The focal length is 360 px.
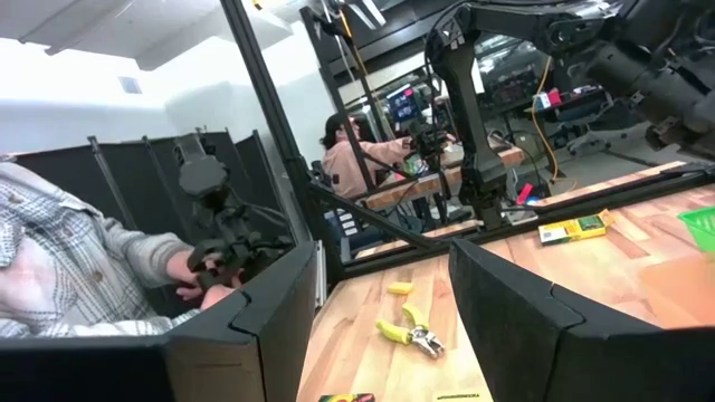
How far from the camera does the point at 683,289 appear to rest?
0.333m

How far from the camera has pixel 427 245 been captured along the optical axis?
0.776 meters

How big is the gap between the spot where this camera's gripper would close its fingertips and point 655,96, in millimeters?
434

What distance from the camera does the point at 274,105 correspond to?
790mm

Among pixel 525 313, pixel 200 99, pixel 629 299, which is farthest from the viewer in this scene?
pixel 200 99

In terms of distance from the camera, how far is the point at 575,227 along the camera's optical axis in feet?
2.040

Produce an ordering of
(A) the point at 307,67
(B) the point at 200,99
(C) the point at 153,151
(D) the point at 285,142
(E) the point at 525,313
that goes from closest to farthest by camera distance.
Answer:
(E) the point at 525,313, (D) the point at 285,142, (C) the point at 153,151, (A) the point at 307,67, (B) the point at 200,99

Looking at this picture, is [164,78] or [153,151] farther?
[164,78]

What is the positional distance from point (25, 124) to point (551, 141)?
4733 millimetres

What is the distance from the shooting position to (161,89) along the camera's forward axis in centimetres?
379.1

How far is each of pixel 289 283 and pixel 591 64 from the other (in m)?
0.483

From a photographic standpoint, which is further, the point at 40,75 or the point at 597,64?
the point at 40,75

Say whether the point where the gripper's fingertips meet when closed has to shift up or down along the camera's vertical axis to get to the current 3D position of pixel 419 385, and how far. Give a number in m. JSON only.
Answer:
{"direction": "down", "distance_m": 0.189}

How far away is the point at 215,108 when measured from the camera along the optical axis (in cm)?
373.0

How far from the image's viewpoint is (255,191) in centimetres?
362.8

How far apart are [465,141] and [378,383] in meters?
0.464

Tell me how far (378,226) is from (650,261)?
46.3 centimetres

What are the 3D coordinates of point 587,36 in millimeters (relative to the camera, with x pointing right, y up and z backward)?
(265, 191, -414)

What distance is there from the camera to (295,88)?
3346 millimetres

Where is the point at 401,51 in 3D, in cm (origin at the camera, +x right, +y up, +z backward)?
(51.8, 173.8, -420.7)

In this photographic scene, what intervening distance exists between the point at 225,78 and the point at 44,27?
1.406m

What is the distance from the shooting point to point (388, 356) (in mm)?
483

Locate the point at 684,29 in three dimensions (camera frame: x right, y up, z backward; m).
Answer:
(0.325, 0.171, -0.358)

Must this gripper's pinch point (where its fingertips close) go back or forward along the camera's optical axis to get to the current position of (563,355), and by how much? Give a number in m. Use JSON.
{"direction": "back", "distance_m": 0.048}

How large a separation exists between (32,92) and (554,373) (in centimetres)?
377.8

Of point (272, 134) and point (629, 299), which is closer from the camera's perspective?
point (629, 299)

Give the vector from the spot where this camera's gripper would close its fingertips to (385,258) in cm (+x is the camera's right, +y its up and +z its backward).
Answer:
(5.4, -10.7, -70.2)
